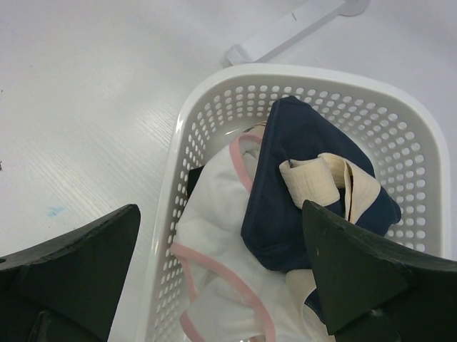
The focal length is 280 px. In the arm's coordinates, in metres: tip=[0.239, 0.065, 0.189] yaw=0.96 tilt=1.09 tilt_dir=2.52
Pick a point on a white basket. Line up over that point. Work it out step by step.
White basket: at (390, 126)
Going straight down, the gripper lands at: (221, 217)
Gap right in the picture ≈ 0.167 m
Gap up in the picture ≈ 0.090 m
Picture right, in the arm's axes = (cos(yaw), sin(yaw)) = (cos(0.96), sin(0.96)) = (0.574, 0.819)
Picture up, in the arm's axes = (-sin(yaw), cos(yaw)) = (-0.819, 0.574)
Move = gap right × picture right + gap up × picture up = 0.167 × (0.574, 0.819) + 0.090 × (-0.819, 0.574) = (0.022, 0.188) m
Target = tip + move = (0.239, 0.065) + (0.022, 0.188) = (0.261, 0.253) m
Length of the move = √(0.022² + 0.188²) = 0.189 m
Lined up to begin with (within 0.02 m)? 0.189 ≥ 0.02, so no
